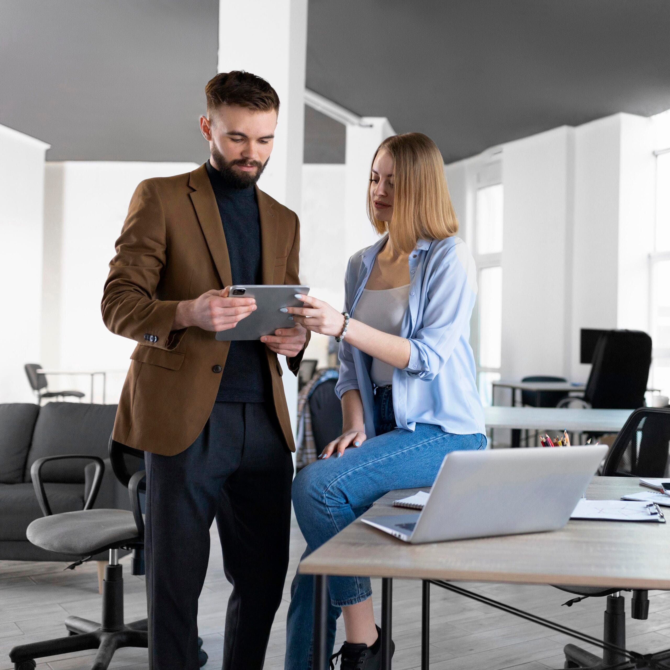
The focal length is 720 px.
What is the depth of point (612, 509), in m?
1.387
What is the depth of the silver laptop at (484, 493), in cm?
112.2
